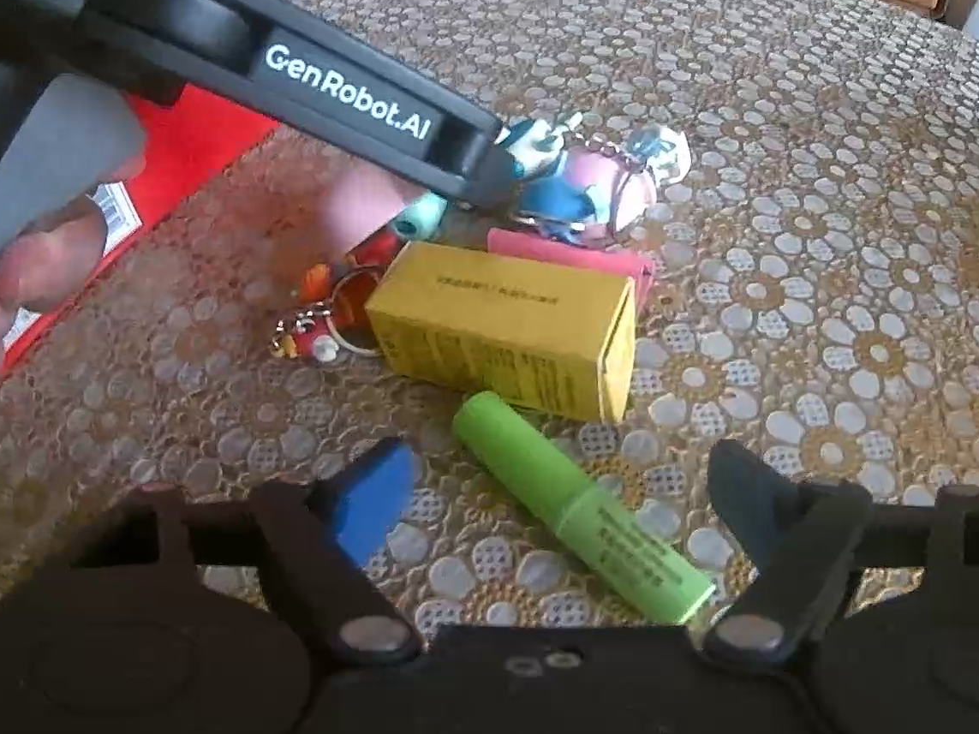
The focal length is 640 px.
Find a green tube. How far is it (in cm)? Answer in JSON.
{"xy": [579, 514], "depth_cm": 14.4}
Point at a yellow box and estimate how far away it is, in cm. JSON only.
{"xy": [502, 325], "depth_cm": 16.0}
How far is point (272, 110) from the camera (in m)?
0.102
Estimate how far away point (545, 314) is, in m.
0.161
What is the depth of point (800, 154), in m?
0.269
